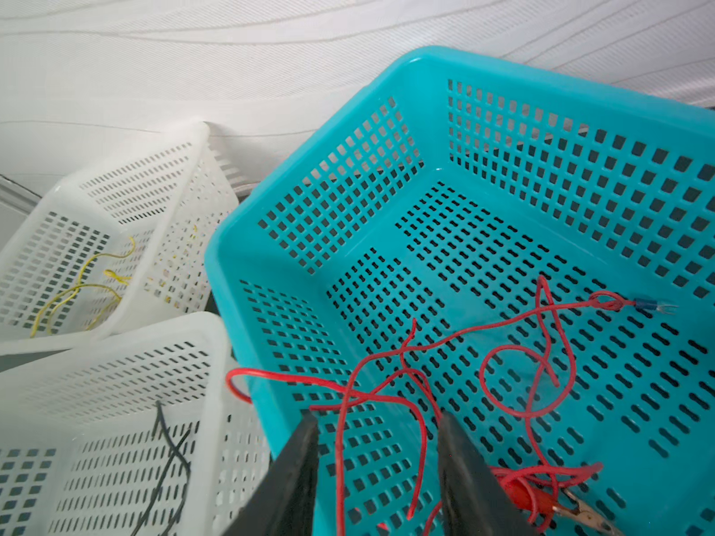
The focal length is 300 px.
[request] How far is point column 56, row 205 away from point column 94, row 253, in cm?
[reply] 8.1
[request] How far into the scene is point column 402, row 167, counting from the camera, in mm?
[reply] 322
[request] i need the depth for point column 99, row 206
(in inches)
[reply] 20.7
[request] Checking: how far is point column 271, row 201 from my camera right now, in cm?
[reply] 27.3
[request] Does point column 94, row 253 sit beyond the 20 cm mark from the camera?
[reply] yep
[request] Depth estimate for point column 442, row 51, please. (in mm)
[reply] 253
